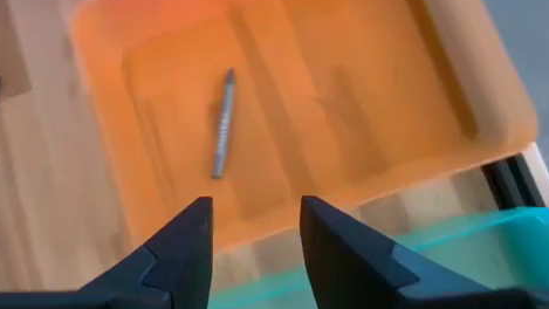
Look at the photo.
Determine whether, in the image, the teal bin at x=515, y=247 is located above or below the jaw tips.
below
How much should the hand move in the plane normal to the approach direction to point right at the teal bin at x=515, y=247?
right by 19.7 cm and down by 10.7 cm
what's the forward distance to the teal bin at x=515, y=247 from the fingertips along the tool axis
13.2 cm
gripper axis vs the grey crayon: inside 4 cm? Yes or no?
yes
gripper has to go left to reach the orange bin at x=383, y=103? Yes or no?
no
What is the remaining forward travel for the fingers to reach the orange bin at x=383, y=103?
19.5 cm
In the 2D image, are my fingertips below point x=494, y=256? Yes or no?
no
